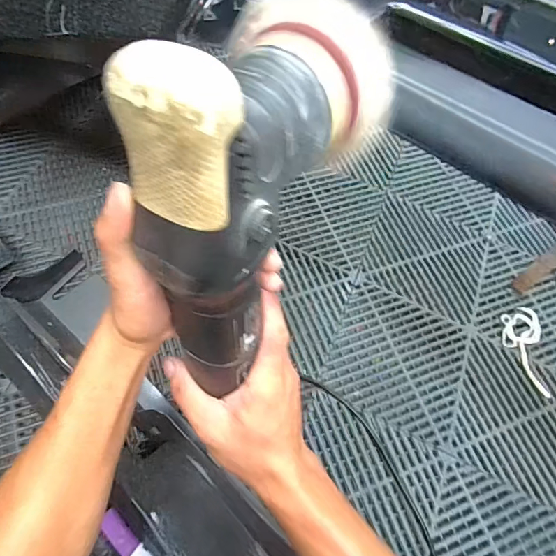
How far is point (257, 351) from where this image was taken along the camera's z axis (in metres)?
0.316

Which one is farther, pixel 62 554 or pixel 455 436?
pixel 455 436

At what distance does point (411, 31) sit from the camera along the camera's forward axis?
11.19 inches

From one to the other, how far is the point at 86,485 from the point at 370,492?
1.509 ft

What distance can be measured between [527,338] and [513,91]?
59.3 cm

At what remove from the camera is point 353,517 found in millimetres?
354

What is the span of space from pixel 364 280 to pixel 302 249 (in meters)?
0.115

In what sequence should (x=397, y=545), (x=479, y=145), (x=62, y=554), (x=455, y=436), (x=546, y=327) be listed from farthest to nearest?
(x=546, y=327) > (x=455, y=436) > (x=397, y=545) > (x=62, y=554) > (x=479, y=145)

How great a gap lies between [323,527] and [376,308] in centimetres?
45.1

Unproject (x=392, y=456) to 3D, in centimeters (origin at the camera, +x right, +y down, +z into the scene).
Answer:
(15.3, 24.6, 66.2)

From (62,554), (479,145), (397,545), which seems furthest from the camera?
(397,545)

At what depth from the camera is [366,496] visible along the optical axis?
63.9cm

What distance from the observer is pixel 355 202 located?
0.824 m

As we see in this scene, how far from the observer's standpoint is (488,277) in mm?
812

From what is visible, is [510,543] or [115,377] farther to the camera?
[510,543]

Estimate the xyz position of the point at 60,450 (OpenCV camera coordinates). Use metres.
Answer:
(-0.147, 0.113, 0.274)

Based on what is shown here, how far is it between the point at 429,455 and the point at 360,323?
0.668 feet

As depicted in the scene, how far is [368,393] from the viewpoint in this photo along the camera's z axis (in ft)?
2.271

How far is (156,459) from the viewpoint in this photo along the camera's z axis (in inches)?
20.77

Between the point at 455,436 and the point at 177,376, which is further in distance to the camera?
the point at 455,436

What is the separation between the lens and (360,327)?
0.728 metres

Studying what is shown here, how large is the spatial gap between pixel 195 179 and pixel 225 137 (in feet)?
0.077

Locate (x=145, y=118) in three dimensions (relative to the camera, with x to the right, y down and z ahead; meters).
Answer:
(-0.053, -0.064, 0.155)
